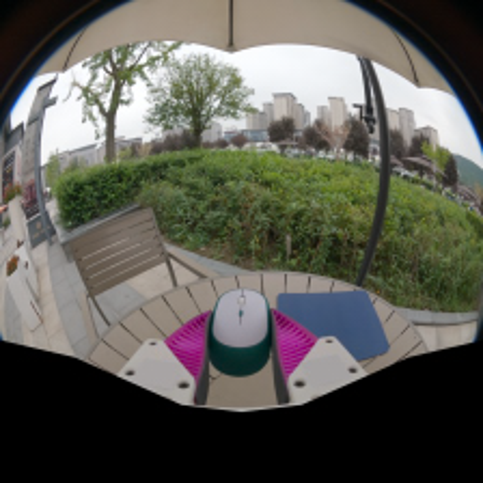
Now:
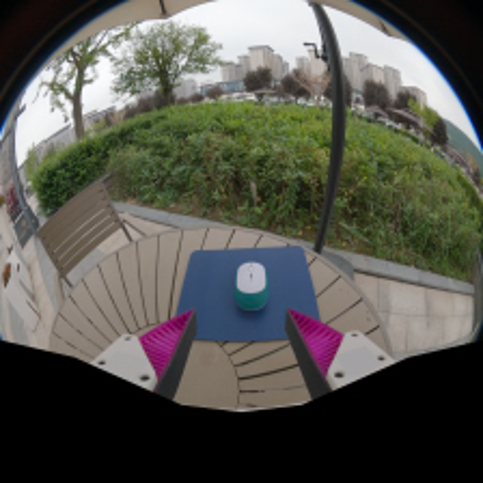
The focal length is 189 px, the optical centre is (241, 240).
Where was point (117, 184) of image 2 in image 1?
hidden
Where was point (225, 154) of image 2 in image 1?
[263, 205]
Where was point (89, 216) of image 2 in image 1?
[134, 242]
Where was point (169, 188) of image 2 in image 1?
[200, 231]
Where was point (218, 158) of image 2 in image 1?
[256, 208]
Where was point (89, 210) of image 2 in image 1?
[135, 236]
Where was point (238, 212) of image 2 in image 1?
[270, 263]
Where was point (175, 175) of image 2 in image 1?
[209, 219]
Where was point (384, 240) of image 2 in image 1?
[403, 289]
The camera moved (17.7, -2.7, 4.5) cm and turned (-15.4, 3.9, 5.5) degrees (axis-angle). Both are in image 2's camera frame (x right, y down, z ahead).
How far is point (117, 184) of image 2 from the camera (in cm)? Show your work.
Match in image 1: hidden, so can't triangulate
Estimated depth: about 217.0 cm
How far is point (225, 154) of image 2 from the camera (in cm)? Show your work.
Match in image 1: (263, 205)
Lens distortion: too large to triangulate
Estimated depth: about 159.1 cm
